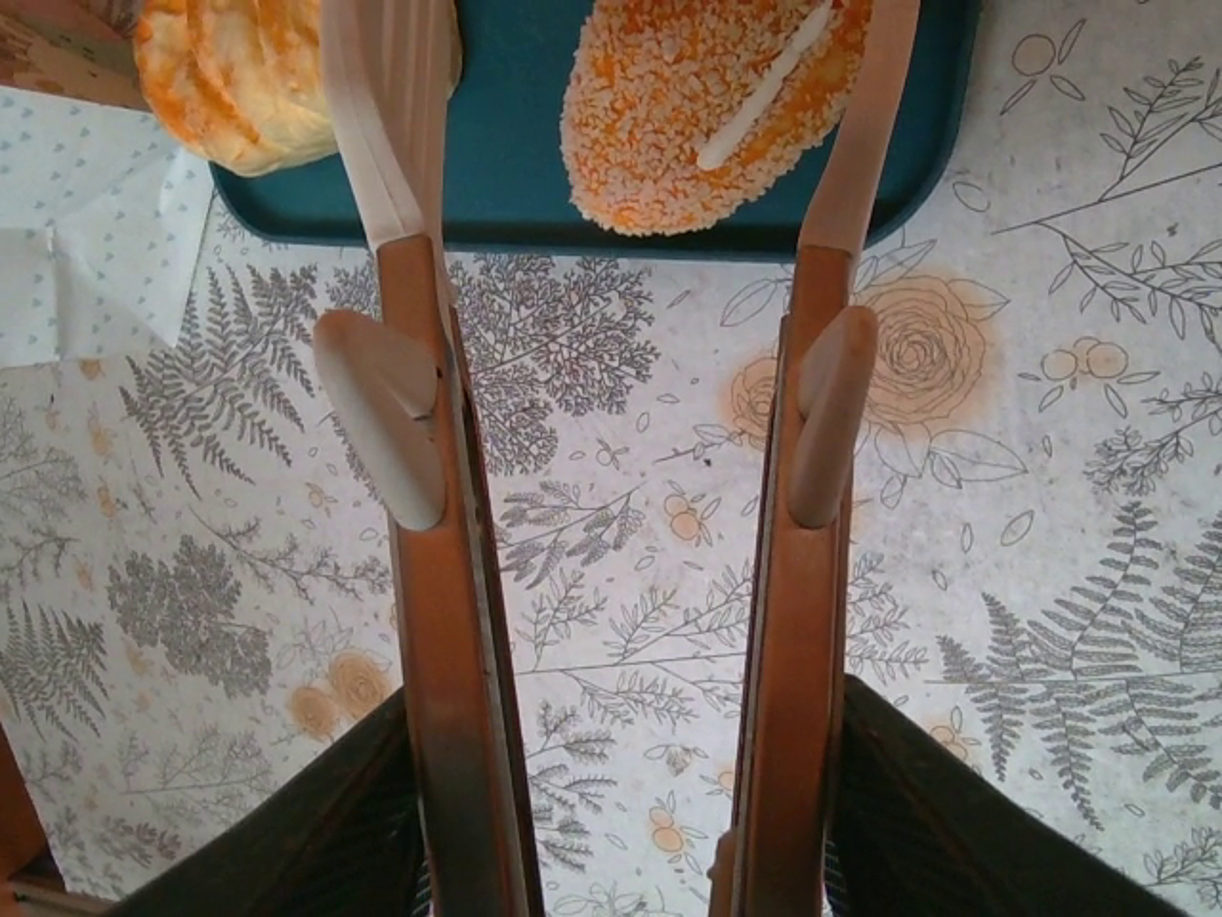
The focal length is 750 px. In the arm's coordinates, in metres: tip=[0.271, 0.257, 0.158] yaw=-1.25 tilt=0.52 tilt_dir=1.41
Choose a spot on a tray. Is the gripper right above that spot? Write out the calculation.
Tray: pixel (518, 182)
Spot straight below the gripper: (629, 714)
Gap right in the image ≈ -0.106 m
Gap up in the image ≈ 0.088 m
Image right, in the arm's axes = (cos(yaw), sin(yaw)) = (cos(-1.25), sin(-1.25)) = (0.315, -0.949)
Image up, in the arm's axes = (-sin(yaw), cos(yaw)) = (0.949, 0.315)
Move = gap right × image right + gap up × image up = -0.106 × (0.315, -0.949) + 0.088 × (0.949, 0.315) = (0.050, 0.128) m
New position = tip + move = (0.271, 0.257) + (0.050, 0.128) = (0.321, 0.385) m
Length of the move = √(0.050² + 0.128²) = 0.137 m
Lined up (within 0.02 m)? 0.137 ≥ 0.02, so no
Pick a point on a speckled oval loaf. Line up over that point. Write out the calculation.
Speckled oval loaf: pixel (688, 115)
Spot straight below the gripper: (629, 714)
Gap right in the image ≈ -0.029 m (measured in the arm's xy plane; from this camera angle, the point appears right of the landing spot)
Gap up in the image ≈ 0.092 m
Image right, in the arm's axes = (cos(yaw), sin(yaw)) = (cos(-1.25), sin(-1.25)) = (0.315, -0.949)
Image up, in the arm's axes = (-sin(yaw), cos(yaw)) = (0.949, 0.315)
Move = gap right × image right + gap up × image up = -0.029 × (0.315, -0.949) + 0.092 × (0.949, 0.315) = (0.078, 0.057) m
New position = tip + move = (0.271, 0.257) + (0.078, 0.057) = (0.349, 0.314) m
Length of the move = √(0.078² + 0.057²) = 0.097 m
Lined up already (within 0.02 m)? 0.097 ≥ 0.02, so no
